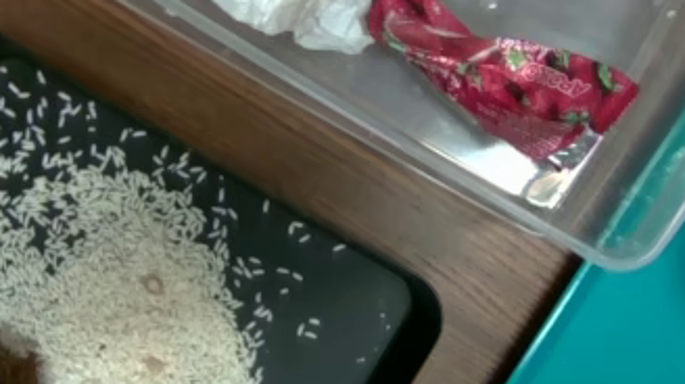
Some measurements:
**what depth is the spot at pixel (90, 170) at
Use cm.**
35.1 cm.

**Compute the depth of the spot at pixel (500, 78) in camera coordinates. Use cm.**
31.4 cm.

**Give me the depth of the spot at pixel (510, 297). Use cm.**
36.4 cm.

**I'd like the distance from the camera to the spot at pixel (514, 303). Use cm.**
36.5 cm.

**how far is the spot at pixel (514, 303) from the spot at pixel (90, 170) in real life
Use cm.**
23.3 cm.

